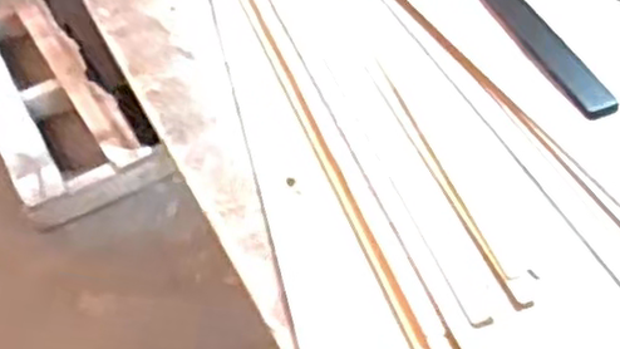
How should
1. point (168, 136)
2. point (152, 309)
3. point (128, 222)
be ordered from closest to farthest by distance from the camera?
1. point (168, 136)
2. point (152, 309)
3. point (128, 222)

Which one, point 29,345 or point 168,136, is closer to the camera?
point 168,136

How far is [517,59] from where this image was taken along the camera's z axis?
1052 mm

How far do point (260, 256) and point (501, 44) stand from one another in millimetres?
443

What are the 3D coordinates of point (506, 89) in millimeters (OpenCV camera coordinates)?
(240, -104, 1018)

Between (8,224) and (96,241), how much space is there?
0.308 m

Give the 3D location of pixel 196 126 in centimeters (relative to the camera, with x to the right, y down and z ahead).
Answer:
(-13.4, -5.8, 105.0)

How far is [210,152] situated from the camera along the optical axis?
1019 mm

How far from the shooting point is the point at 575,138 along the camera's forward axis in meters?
0.936

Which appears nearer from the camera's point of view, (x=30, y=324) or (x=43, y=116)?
(x=30, y=324)

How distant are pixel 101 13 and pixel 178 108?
31.4 centimetres

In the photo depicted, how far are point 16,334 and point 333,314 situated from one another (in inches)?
60.79

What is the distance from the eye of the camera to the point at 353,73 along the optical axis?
1.096m

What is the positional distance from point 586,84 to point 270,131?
0.383m

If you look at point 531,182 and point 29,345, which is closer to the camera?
point 531,182

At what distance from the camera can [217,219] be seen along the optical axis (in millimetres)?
930

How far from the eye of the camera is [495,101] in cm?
100.5

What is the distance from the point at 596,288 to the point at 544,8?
1.620 feet

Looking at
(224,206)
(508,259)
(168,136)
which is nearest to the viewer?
(508,259)

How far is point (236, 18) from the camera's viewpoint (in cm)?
124.6

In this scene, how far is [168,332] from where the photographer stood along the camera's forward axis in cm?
201.0

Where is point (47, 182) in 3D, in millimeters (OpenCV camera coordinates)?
(-685, 22, 2361)

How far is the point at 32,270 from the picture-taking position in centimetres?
229.3
